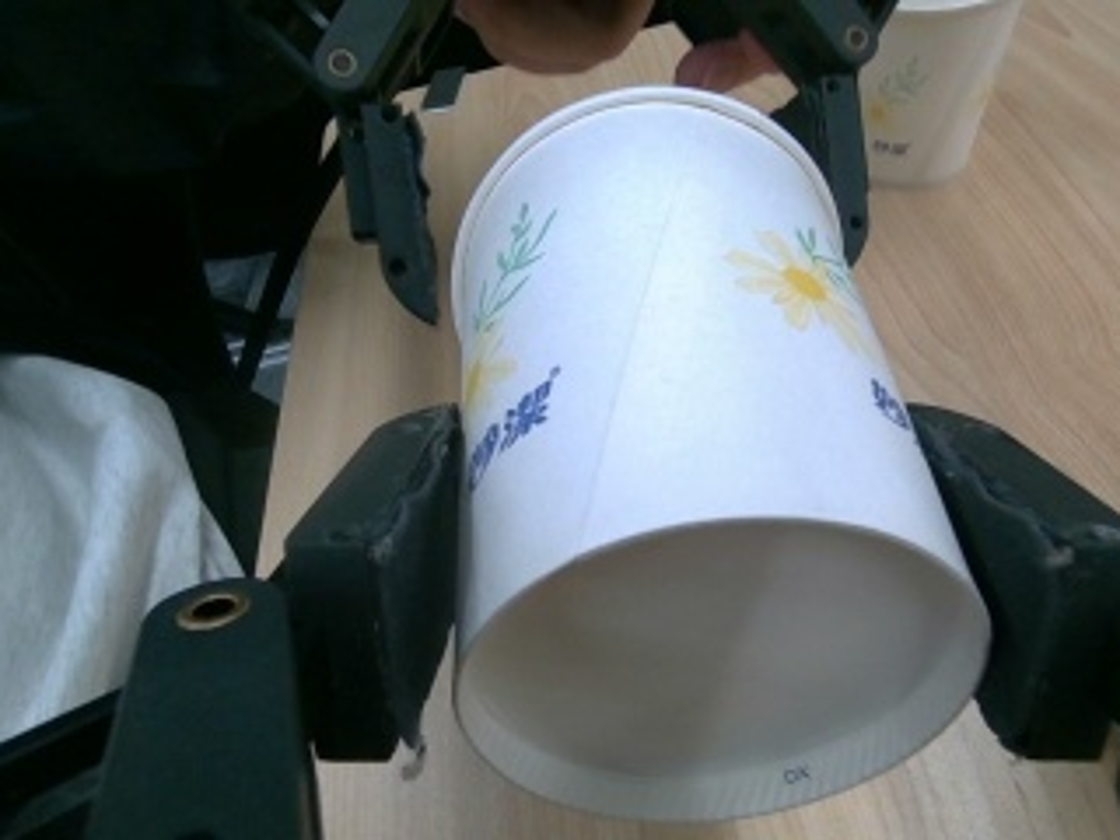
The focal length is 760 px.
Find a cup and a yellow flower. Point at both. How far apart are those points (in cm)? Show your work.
Cup: pixel (726, 624), depth ≈ 7.2 cm
Yellow flower: pixel (785, 274), depth ≈ 8.4 cm
Offset in the image plane ≈ 3.6 cm
Depth offset = 8.4 - 7.2 = 1.2 cm
Total distance = √(offset in the image plane² + depth offset²) = √(3.6² + 1.2²) = 3.8 cm
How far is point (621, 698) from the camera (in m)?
0.077
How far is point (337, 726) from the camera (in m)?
0.070
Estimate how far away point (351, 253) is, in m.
0.370
